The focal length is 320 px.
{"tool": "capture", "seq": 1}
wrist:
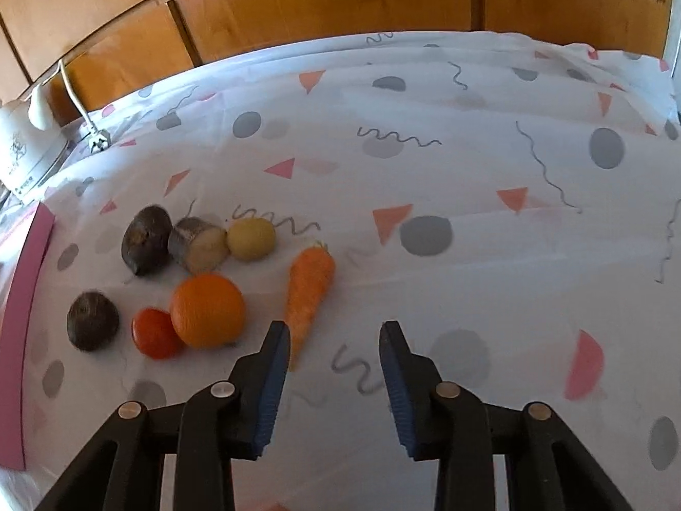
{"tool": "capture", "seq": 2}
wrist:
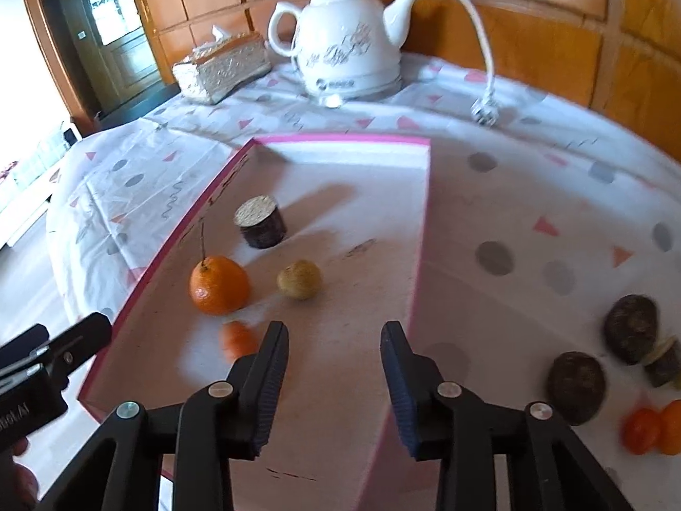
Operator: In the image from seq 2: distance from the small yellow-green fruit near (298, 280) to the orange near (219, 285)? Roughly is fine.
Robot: 5cm
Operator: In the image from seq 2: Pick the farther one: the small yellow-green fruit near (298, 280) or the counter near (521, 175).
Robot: The counter
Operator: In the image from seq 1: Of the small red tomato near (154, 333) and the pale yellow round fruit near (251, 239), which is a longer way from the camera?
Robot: The pale yellow round fruit
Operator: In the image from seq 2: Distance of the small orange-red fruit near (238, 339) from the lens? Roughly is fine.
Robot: 18cm
